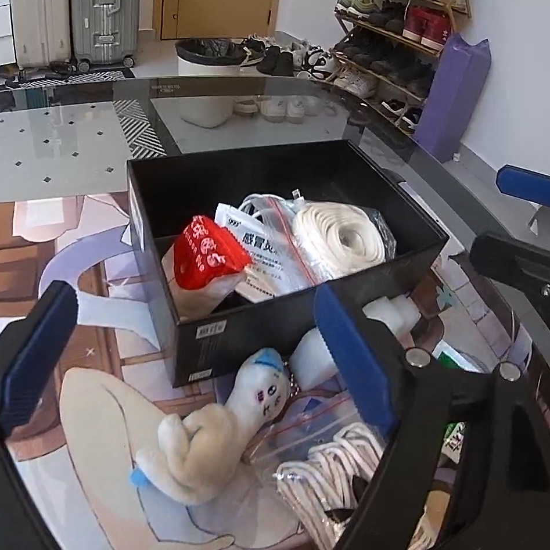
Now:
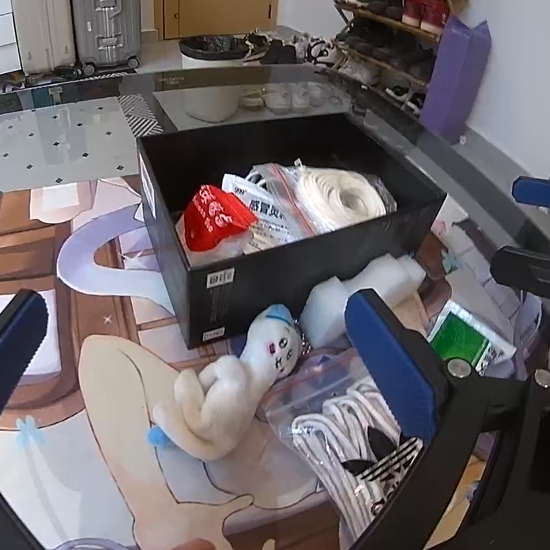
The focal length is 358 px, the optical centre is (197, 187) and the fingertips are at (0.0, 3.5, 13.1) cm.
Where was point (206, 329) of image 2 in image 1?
[193, 370]
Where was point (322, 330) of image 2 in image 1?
[313, 372]
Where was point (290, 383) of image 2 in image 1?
[277, 430]
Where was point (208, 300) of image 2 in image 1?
[196, 347]
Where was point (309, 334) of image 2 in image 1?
[298, 375]
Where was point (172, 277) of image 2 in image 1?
[159, 310]
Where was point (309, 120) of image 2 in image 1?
[310, 146]
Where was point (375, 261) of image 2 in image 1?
[371, 304]
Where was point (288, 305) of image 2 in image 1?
[279, 349]
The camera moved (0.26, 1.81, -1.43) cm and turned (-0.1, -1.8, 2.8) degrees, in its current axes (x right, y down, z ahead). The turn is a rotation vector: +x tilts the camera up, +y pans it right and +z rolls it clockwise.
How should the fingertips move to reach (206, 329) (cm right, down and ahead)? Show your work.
Match in image 1: (193, 370)
Lens distortion: too large to triangulate
Depth by eye ≈ 17.9 cm
Right of the camera ≈ 0.5 cm
Down from the camera ≈ 7.5 cm
Offset = (right, down, depth) - fingertips = (0.5, 7.5, 17.9) - (0.0, 3.5, 13.1) = (0.5, 4.0, 4.8) cm
If I closed now, would that point be between the fingertips? no
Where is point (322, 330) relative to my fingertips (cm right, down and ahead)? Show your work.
Match in image 1: (313, 372)
Lens distortion: too large to triangulate
Depth by eye ≈ 17.7 cm
Right of the camera ≈ 6.9 cm
Down from the camera ≈ 7.8 cm
Offset = (right, down, depth) - fingertips = (6.9, 7.8, 17.7) - (0.0, 3.5, 13.1) = (6.9, 4.3, 4.6) cm
If I closed now, would that point be between the fingertips? no
